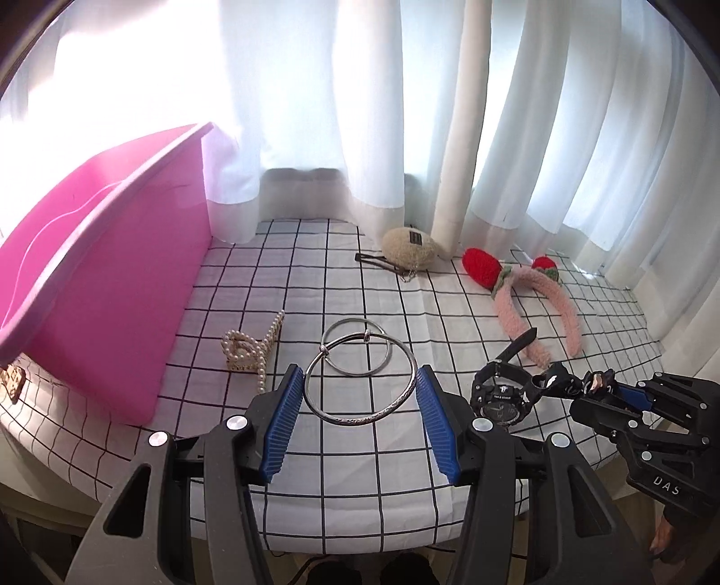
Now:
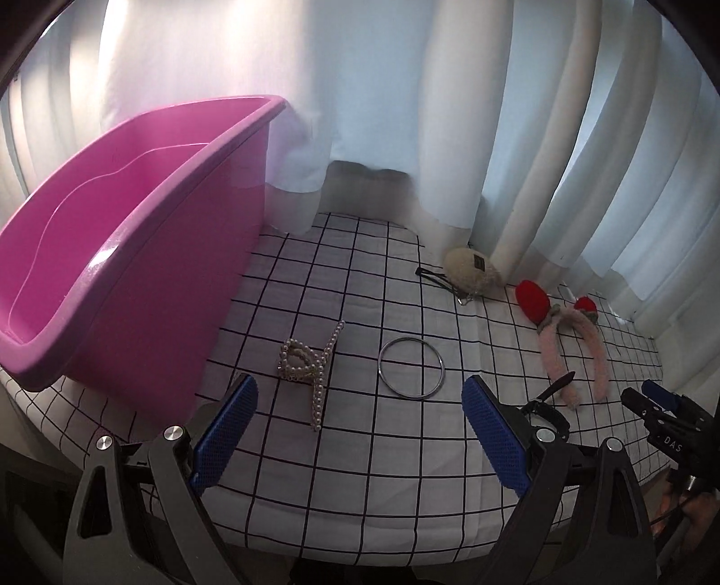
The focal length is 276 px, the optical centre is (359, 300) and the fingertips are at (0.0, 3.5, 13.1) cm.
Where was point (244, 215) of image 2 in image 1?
[191, 232]
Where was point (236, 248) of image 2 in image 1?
[186, 262]
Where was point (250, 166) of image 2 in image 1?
[189, 185]
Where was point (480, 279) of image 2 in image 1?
[418, 253]
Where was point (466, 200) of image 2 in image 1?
[390, 181]
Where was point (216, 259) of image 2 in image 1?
[163, 269]
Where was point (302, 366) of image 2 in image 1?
[247, 357]
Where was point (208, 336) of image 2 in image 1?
[166, 342]
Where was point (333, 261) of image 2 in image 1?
[276, 261]
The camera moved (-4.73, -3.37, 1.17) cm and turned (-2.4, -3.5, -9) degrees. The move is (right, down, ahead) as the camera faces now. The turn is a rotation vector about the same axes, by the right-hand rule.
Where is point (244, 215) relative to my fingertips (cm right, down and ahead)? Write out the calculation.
Same point in image 1: (191, 232)
Lens distortion: too large to triangulate
Depth by eye ≈ 27.2 cm
Right of the camera ≈ -12.5 cm
Down from the camera ≈ -9.3 cm
From the fingertips = (right, down, depth) − fingertips = (-12.5, -9.3, 27.2) − (0.0, 3.5, 13.1) = (-12.5, -12.8, 14.1) cm
Between the fingers? no
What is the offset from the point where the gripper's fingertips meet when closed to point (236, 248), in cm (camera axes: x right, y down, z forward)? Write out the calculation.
Same point in image 1: (186, 262)
Lens distortion: too large to triangulate
Depth by eye ≈ 27.6 cm
Right of the camera ≈ -13.4 cm
Down from the camera ≈ -5.7 cm
From the fingertips = (right, down, depth) − fingertips = (-13.4, -5.7, 27.6) − (0.0, 3.5, 13.1) = (-13.4, -9.2, 14.5) cm
Between the fingers? no
